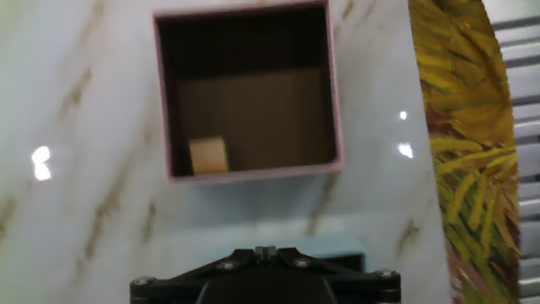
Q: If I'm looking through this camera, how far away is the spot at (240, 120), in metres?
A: 0.372m
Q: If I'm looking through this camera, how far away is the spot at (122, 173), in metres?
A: 0.371m
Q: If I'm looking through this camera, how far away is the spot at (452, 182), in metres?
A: 0.380m
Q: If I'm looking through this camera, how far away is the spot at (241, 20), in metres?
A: 0.341m
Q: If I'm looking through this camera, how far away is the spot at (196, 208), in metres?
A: 0.373m
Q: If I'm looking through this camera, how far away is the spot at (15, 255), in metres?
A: 0.369m
